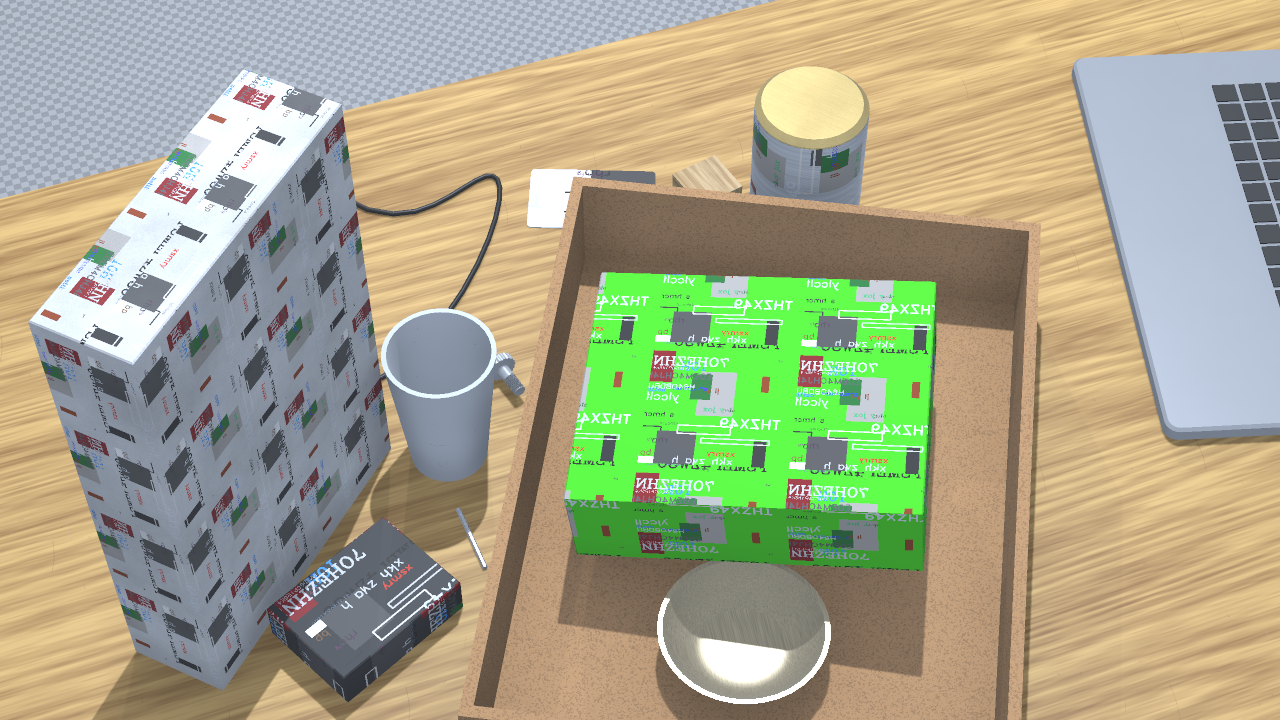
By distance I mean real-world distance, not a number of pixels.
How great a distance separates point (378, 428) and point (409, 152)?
267 mm

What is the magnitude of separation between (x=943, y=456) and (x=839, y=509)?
160mm

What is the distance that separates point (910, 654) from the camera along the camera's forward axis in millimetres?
1342

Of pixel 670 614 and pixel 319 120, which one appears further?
pixel 670 614

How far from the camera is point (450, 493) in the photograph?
141.7 cm

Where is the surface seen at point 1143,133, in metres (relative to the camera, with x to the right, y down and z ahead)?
(0.349, -0.157, 1.593)

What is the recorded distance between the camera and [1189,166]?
157.3cm

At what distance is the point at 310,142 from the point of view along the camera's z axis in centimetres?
118.4

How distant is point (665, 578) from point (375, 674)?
0.596 ft

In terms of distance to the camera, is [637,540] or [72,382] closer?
[72,382]

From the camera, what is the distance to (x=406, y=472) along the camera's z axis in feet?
4.68

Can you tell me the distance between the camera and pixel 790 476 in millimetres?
1310

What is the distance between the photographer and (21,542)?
4.577 feet

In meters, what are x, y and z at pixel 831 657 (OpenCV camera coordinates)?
(0.112, 0.174, 1.341)

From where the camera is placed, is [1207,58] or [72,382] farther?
[1207,58]

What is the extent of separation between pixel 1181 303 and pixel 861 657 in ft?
1.13

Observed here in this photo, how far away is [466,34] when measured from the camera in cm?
263.1
